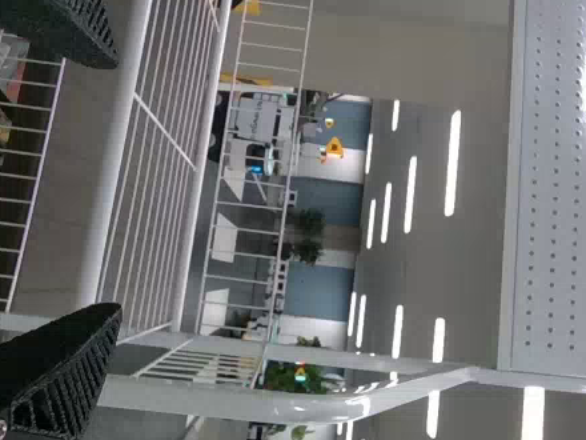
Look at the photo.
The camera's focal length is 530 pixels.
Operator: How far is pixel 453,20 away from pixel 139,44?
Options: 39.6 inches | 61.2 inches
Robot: 61.2 inches
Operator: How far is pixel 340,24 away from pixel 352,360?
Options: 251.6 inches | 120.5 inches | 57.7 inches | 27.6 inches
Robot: 57.7 inches
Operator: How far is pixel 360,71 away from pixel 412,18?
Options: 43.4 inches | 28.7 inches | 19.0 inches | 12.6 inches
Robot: 19.0 inches
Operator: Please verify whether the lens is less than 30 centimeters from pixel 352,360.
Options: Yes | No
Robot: No
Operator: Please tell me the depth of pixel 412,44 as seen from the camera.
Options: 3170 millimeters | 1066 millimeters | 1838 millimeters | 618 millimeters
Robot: 1838 millimeters
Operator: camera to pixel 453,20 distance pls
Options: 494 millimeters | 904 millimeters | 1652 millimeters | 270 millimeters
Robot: 1652 millimeters
